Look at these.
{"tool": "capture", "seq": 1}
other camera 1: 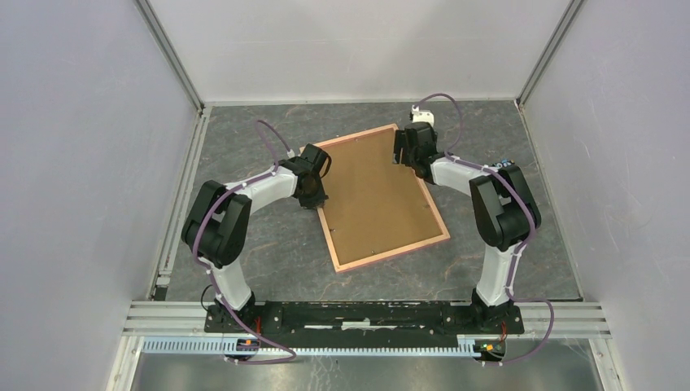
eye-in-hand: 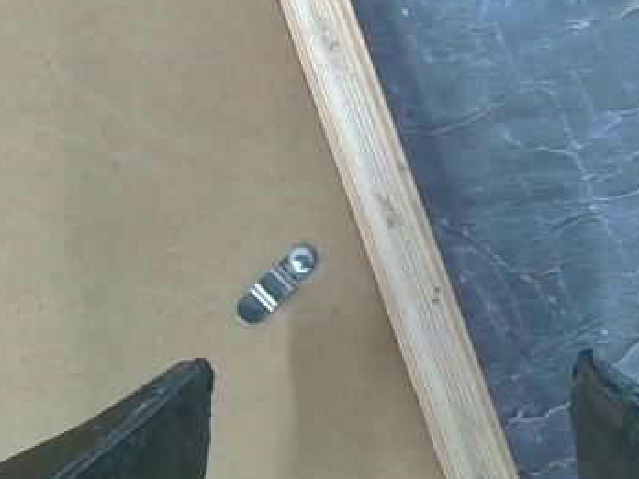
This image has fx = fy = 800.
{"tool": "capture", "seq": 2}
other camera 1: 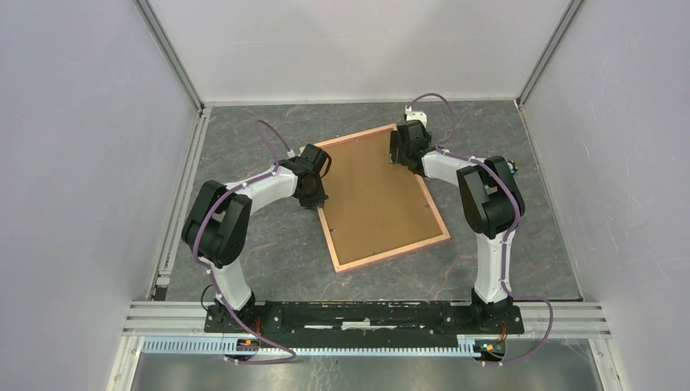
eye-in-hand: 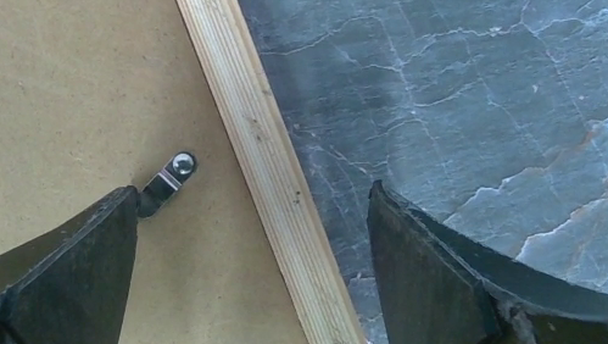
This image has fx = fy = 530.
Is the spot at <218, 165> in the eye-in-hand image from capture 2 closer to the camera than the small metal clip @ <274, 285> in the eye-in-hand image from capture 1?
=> yes
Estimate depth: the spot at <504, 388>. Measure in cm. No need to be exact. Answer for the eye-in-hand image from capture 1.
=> 19 cm
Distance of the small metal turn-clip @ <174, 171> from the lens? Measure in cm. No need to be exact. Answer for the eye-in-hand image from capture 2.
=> 16 cm
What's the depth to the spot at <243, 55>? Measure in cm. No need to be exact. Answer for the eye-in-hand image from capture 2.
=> 15 cm
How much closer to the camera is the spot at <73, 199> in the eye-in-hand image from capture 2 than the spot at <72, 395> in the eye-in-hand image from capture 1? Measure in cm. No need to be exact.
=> 5 cm
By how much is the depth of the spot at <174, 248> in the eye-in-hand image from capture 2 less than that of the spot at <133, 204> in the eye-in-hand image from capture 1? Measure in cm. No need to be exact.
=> 4 cm
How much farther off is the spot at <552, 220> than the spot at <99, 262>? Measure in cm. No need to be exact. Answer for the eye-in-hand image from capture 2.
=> 7 cm
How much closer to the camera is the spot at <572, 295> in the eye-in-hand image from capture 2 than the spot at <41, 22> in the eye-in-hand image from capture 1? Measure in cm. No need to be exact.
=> 14 cm
